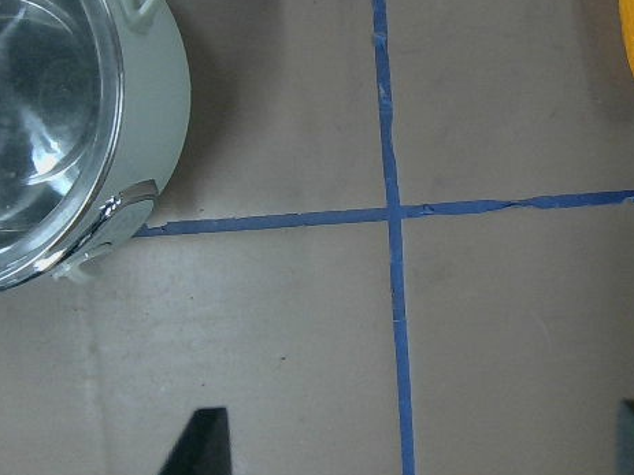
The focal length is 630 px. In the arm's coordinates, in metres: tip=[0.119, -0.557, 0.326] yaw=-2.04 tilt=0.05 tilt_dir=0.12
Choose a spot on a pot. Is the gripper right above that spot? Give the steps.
Pot: at (59, 71)
Spot straight below the gripper: (400, 242)
Offset right in the picture ≈ -0.234 m
Offset up in the picture ≈ 0.129 m
Picture right, in the arm's axes = (cos(yaw), sin(yaw)) = (cos(-2.04), sin(-2.04)) = (-0.452, -0.892)
Picture up, in the arm's axes = (-sin(yaw), cos(yaw)) = (0.892, -0.452)
Move = offset right × picture right + offset up × picture up = -0.234 × (-0.452, -0.892) + 0.129 × (0.892, -0.452) = (0.221, 0.150) m
Target = tip + move = (0.119, -0.557) + (0.221, 0.150) = (0.340, -0.407) m
Distance to move = √(0.221² + 0.150²) = 0.267 m
Lined up (within 0.02 m)? 0.267 ≥ 0.02, so no
